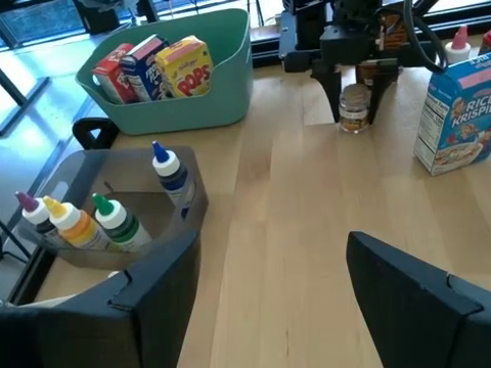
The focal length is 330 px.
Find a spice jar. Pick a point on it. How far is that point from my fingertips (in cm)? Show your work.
Where the fingertips would meet: at (272, 245), depth ≈ 11.0 cm
Spice jar: at (354, 98), depth ≈ 44.5 cm
Forward = object depth - fingertip depth = 44.5 - 11.0 = 33.5 cm
Right of the fingertips ≈ 14.1 cm
Down from the fingertips ≈ -13.9 cm
Distance = sqrt(forward^2 + right^2 + down^2) = sqrt(33.5^2 + 14.1^2 + (-13.9)^2) = 38.9 cm
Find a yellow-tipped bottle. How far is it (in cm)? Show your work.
Pixel: (79, 229)
Opposite edges: (45, 196), (98, 249)
Size in the image = sqrt((98 - 45)^2 + (249 - 196)^2) = 75 px
True size ≈ 8.5 cm
Distance from the camera = focal length * true size / size in the image = 330 * 8.5 / 75 = 37.4 cm
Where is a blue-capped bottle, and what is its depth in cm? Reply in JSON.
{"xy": [170, 169], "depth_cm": 37.4}
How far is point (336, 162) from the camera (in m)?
0.45
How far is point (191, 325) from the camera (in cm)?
34.5
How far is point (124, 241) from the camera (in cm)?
36.1
